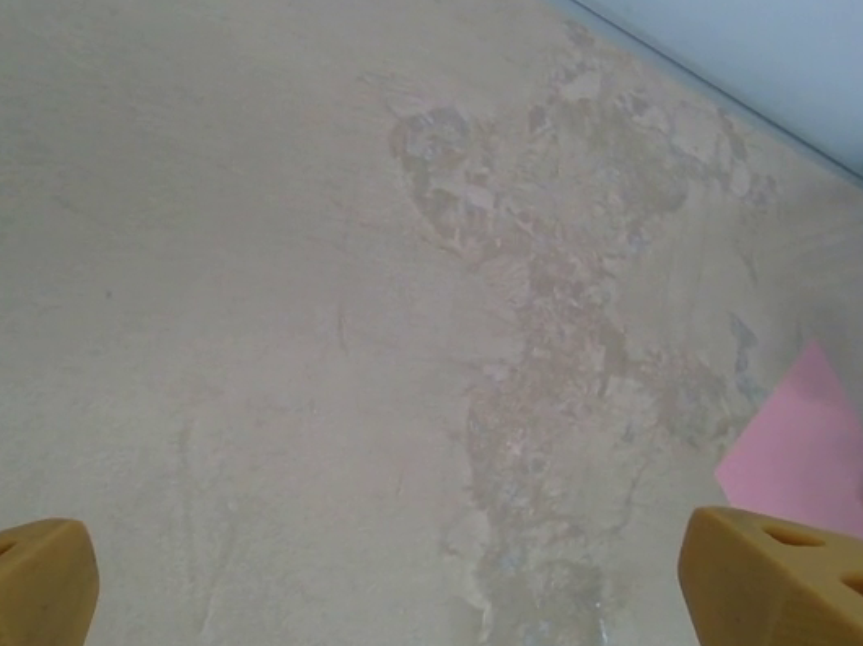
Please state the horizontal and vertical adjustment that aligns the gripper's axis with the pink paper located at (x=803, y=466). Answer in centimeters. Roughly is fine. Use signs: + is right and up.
[28, -21]
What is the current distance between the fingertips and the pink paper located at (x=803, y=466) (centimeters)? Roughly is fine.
44
